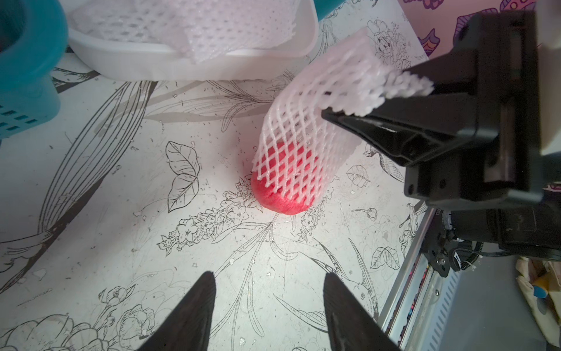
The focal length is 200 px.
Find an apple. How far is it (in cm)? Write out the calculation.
Pixel: (282, 199)
Endpoints: (277, 212), (293, 142)
Size in the image = √((293 − 277)² + (212 − 142)²) = 72 px
Real size ≈ 6.8 cm
Depth = focal length × real size ÷ size in the image = 200 × 6.8 ÷ 72 = 18.9 cm
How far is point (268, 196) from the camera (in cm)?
18.5
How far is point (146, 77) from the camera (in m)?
0.184
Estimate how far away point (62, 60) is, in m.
0.172
